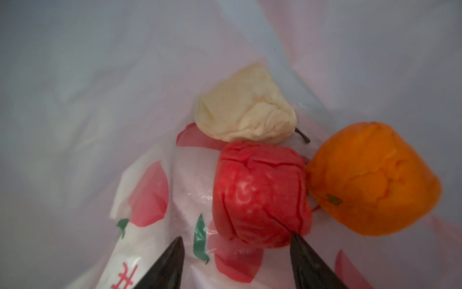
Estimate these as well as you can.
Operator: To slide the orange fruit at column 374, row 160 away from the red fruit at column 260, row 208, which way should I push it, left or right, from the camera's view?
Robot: Right
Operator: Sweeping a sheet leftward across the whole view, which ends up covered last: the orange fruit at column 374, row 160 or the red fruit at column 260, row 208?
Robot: The red fruit
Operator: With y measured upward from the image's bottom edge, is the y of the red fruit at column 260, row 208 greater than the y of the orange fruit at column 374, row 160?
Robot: No
